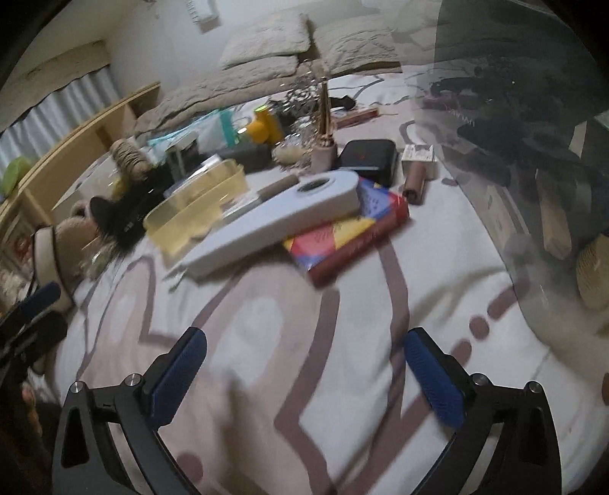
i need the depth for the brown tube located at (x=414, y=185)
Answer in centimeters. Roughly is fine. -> 17
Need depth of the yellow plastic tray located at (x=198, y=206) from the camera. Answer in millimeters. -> 211
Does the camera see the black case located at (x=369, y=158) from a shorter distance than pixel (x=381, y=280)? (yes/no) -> no
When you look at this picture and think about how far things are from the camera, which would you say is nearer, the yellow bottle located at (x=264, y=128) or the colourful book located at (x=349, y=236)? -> colourful book
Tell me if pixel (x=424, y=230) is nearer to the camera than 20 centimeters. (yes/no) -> yes
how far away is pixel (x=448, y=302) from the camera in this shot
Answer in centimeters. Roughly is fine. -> 11
